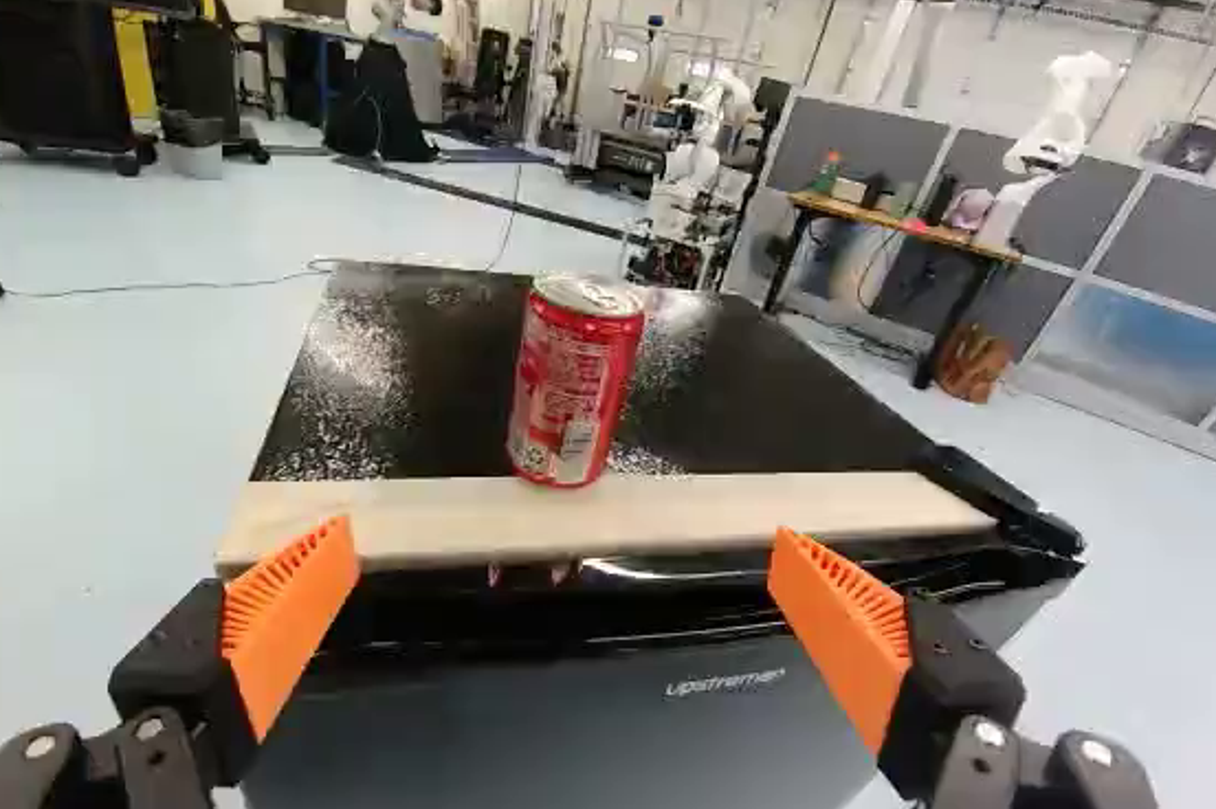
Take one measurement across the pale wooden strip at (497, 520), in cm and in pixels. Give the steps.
Physical size ≈ 42.7 cm
Edge pixels: (226, 529), (971, 506)
Size in pixels = √((971 − 226)² + (529 − 506)²) = 745 px
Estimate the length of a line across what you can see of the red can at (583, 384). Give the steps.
Physical size ≈ 5.6 cm
Edge pixels: (514, 368), (625, 395)
Size in pixels = √((625 − 514)² + (395 − 368)²) = 114 px
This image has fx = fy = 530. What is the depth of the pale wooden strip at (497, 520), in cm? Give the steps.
Distance = focal length × physical size ÷ size in pixels = 530 × 42.7 ÷ 745 = 30.4 cm
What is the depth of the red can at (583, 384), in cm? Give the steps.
Distance = focal length × physical size ÷ size in pixels = 530 × 5.6 ÷ 114 = 26.0 cm
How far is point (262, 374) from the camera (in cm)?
169.6
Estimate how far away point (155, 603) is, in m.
0.993
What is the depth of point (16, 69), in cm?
283.2
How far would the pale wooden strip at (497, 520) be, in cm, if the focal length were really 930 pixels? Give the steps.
Distance = focal length × physical size ÷ size in pixels = 930 × 42.7 ÷ 745 = 53.3 cm
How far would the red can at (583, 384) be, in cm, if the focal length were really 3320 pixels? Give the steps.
Distance = focal length × physical size ÷ size in pixels = 3320 × 5.6 ÷ 114 = 163.1 cm
